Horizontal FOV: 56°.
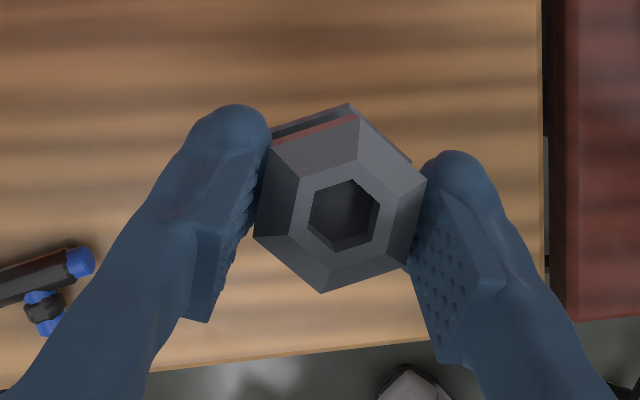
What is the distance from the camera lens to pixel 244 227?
125 mm

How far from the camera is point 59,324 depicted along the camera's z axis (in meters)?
0.075

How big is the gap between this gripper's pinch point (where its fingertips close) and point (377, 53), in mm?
121

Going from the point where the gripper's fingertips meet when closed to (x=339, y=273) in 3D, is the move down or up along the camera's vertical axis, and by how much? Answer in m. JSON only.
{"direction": "down", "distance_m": 0.018}

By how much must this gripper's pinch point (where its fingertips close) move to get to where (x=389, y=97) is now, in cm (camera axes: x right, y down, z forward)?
(2.5, -3.9, 10.9)

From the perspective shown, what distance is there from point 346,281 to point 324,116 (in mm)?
40

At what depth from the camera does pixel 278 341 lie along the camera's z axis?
0.263m

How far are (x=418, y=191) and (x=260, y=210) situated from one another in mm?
32

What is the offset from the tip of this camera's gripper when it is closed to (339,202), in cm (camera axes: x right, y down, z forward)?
(0.0, 0.3, -1.2)

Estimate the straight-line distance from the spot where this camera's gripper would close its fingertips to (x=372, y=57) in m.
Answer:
0.120

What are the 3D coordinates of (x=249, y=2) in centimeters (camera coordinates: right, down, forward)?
(-2.7, -7.7, 23.4)

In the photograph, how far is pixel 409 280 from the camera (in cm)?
26.2

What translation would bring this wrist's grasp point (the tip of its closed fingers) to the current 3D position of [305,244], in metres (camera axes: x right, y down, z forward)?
(-0.007, 0.012, -0.018)

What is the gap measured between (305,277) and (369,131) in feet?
0.108

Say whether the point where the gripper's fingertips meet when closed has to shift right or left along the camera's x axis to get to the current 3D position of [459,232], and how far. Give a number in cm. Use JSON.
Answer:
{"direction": "right", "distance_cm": 2.2}

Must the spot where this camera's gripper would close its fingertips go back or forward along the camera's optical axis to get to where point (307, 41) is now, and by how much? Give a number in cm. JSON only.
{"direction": "forward", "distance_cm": 10.2}

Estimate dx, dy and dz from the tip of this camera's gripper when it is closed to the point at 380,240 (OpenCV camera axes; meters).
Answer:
(0.008, 0.011, -0.017)

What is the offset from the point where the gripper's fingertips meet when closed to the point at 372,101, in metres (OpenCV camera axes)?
(0.018, -0.037, 0.109)

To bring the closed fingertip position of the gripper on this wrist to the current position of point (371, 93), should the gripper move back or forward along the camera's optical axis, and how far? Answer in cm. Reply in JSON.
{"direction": "forward", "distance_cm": 10.8}

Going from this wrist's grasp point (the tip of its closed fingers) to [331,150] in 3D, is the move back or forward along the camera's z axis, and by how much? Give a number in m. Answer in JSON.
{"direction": "back", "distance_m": 0.018}
